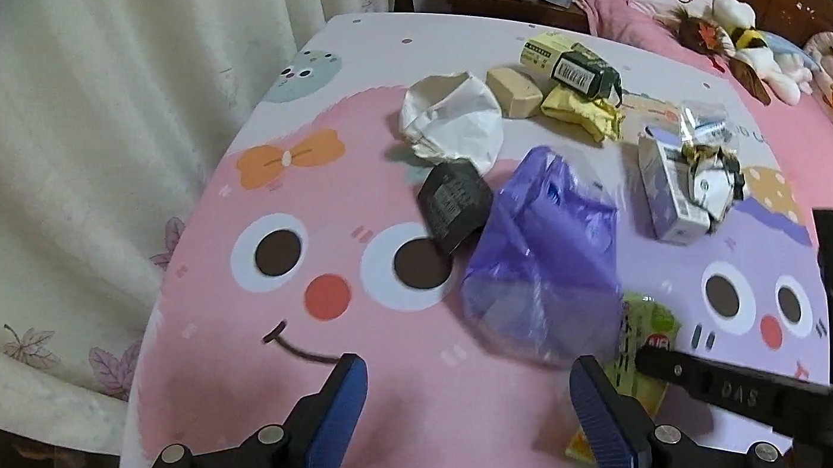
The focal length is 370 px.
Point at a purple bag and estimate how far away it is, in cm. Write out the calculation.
Position in the image: (541, 256)
Edges: (478, 242), (616, 269)
Size in pixels = sqrt((616 - 478)^2 + (269 - 242)^2) = 141 px
Actual size ≈ 8.2 cm
Distance from the camera = focal length * actual size / size in pixels = 370 * 8.2 / 141 = 21.5 cm
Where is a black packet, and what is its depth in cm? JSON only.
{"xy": [452, 203], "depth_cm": 24.1}
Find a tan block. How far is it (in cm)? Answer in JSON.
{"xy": [515, 93], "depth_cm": 30.5}
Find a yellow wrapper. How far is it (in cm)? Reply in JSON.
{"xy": [583, 114], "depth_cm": 28.7}
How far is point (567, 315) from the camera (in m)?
0.200
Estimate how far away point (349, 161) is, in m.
0.288
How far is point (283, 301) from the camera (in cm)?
22.6
